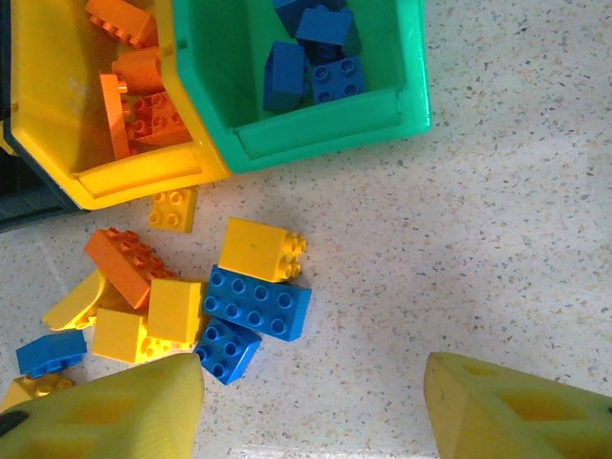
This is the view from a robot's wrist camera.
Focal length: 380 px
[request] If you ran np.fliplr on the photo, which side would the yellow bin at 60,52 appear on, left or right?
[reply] right
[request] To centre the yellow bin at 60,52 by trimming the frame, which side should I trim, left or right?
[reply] right
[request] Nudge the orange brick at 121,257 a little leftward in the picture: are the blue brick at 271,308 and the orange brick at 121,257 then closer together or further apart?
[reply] further apart
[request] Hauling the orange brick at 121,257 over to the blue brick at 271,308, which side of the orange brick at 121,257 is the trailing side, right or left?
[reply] left
